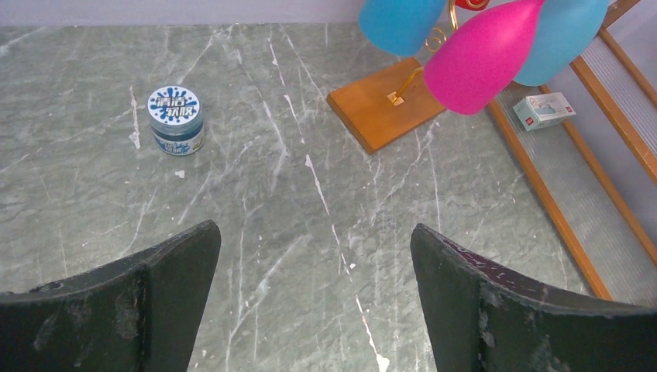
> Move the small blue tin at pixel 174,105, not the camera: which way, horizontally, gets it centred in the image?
right
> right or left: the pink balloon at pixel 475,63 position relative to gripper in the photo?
right
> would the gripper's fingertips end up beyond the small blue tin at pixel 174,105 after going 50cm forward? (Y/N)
Y
